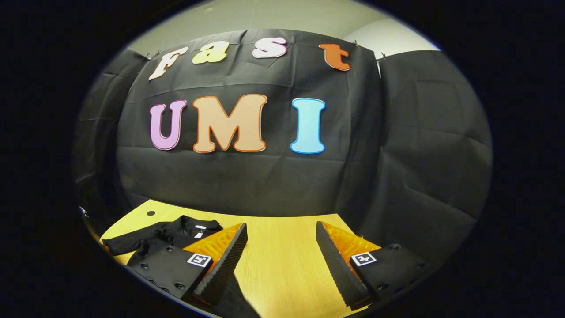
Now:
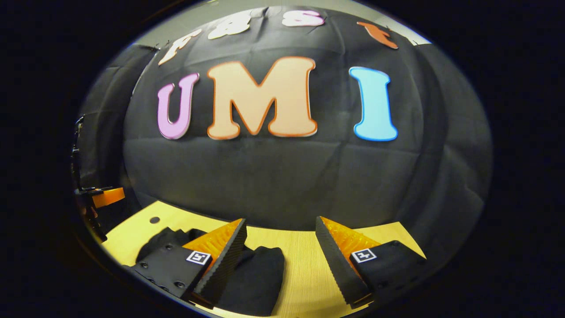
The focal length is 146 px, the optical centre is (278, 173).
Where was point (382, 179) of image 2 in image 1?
[315, 180]
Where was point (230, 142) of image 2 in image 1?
[208, 155]
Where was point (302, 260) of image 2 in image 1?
[255, 234]
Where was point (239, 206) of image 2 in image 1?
[214, 201]
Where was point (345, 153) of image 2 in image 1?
[284, 162]
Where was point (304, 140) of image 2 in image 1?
[257, 154]
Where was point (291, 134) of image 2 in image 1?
[248, 150]
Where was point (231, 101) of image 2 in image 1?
[209, 127]
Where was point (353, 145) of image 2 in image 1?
[290, 157]
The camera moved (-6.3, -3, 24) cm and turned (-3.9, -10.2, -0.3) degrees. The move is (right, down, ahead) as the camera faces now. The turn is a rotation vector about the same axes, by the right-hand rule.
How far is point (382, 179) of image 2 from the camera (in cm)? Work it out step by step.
In image 1: (315, 180)
Lens distortion: too large to triangulate
Depth by eye ≈ 42.5 cm
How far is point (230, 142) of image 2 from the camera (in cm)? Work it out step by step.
In image 1: (208, 155)
Lens distortion: too large to triangulate
Depth by eye ≈ 42.4 cm
